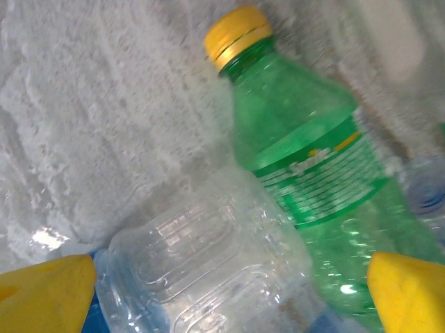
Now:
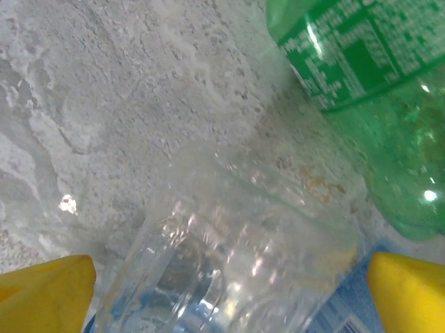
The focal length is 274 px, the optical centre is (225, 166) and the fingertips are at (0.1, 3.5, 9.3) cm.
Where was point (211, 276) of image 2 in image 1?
out of view
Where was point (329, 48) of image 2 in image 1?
[289, 188]
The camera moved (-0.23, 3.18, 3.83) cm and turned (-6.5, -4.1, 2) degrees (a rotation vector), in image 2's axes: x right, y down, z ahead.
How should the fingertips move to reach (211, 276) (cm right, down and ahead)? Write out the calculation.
Match in image 1: out of view, so can't triangulate
Depth ≈ 12.8 cm
Right of the camera = (x - centre x) * depth / focal length = (211 - 225) * 12.8 / 274 = -0.7 cm
Down from the camera = (y - centre y) * depth / focal length = (276 - 166) * 12.8 / 274 = 5.1 cm
Offset = (right, down, depth) - fingertips = (-0.7, 5.1, 12.8) - (0.1, 3.5, 9.3) = (-0.8, 1.6, 3.5) cm
Would closing now pinch that exact spot? no
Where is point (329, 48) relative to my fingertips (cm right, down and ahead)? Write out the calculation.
Match in image 1: (289, 188)
Lens distortion: small
Corrected for the turn = (289, 188) rotated by (6.5, 4.1, -2) degrees = (310, 154)
Parallax in y = 154 - 48 = 106 px
Pixels from centre = 154 - 166 = -12 px
Depth = (focal length * move down - pixels from centre * move ahead) / parallax = (274 * 3.18 - (-12) * 3.83) / 106 = (871.32 - (-45.96)) / 106 = 917.28 / 106 = 8.7 cm
Right of the camera = (x - centre x) * depth / focal length = (329 - 225) * 8.7 / 274 = 3.3 cm
Down from the camera = (y - centre y) * depth / focal length = (48 - 166) * 8.7 / 274 = -3.7 cm
Offset = (right, down, depth) - fingertips = (3.3, -3.7, 8.7) - (0.1, 3.5, 9.3) = (3.2, -7.2, -0.6) cm
Would closing now pinch that exact spot? no
